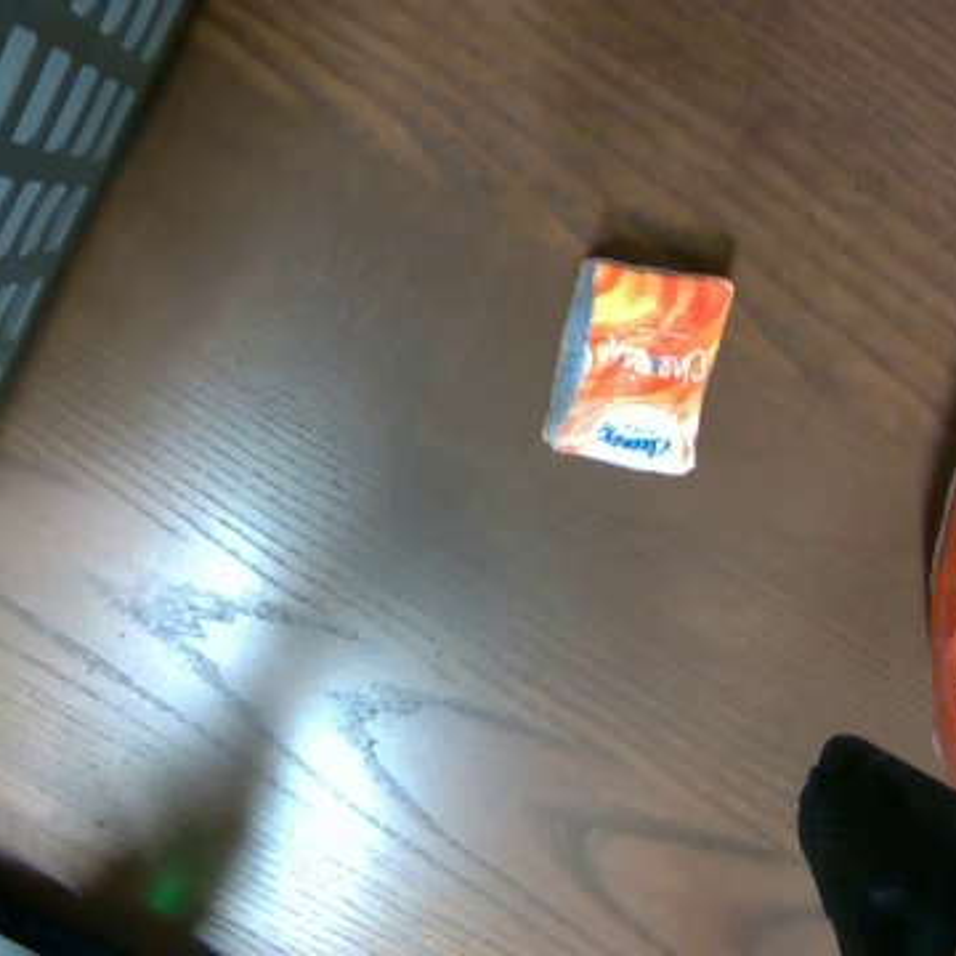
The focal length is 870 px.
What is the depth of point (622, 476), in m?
0.356
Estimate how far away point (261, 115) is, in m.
0.335
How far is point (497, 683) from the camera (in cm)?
38.0
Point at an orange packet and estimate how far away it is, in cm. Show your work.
Location: (649, 314)
Edges: (615, 464), (658, 269)
Apparent span = sqrt((658 - 615)^2 + (464 - 269)^2) = 200 px
Physical span: about 7.4 cm
Depth = focal length * physical span / apparent span = 870 * 7.4 / 200 = 32.2 cm
